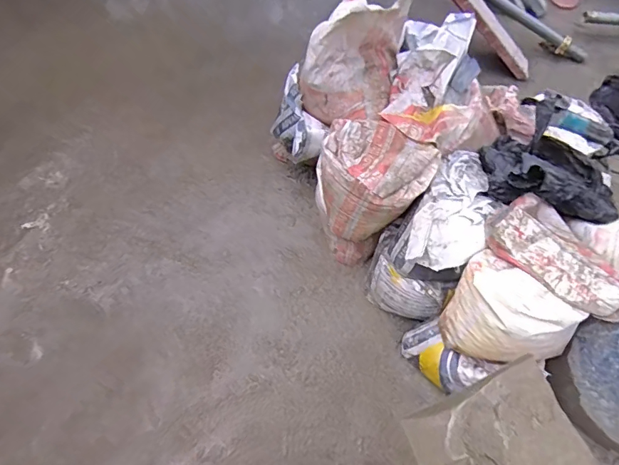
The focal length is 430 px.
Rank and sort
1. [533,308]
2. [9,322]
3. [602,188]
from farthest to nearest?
[9,322], [602,188], [533,308]

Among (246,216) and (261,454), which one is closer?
(261,454)

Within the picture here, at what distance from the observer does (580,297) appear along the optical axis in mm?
977

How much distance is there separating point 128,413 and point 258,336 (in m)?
0.425

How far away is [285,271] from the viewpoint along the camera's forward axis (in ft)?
4.833

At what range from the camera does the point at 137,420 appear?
130.1 cm

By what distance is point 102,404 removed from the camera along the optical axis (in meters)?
1.314

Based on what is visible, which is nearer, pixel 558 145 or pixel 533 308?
pixel 533 308

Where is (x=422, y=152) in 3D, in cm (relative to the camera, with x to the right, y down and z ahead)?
(31.4, -22.1, 118.3)

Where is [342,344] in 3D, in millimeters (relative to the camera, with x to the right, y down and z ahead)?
(108, 363, 1396)

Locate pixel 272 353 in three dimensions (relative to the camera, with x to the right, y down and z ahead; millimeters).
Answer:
(-115, 381, 1378)

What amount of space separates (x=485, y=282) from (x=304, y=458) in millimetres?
733

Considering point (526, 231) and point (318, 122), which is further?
point (318, 122)

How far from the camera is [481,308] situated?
41.48 inches

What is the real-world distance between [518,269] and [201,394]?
3.203ft

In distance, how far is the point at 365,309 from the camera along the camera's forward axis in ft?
4.700

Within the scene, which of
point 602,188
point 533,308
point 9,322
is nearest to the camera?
point 533,308

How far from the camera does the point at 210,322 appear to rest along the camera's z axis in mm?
1422

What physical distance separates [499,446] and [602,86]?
1.717 m

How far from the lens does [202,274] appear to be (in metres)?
1.470

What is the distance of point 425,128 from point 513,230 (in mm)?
373

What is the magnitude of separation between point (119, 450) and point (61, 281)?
560mm

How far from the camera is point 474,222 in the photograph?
43.66 inches
